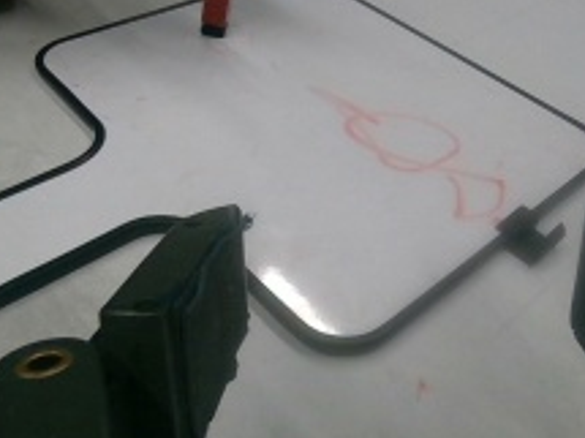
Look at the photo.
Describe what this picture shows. A dark gripper part is in front of a white panel with dark edging and a reddish drawing on it, with a red object with a black end at the top.
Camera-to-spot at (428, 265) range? Roughly 18.9 cm.
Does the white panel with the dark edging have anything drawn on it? Yes, it has a loose, looping scribble in a reddish-orange colour.
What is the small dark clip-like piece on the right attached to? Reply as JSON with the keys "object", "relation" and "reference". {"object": "small dark clip-like piece", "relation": "on", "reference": "dark edging of the white panel"}
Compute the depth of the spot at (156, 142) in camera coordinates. I'd estimate 23.0 cm.
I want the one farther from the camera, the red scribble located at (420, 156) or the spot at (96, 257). The red scribble located at (420, 156) is farther.
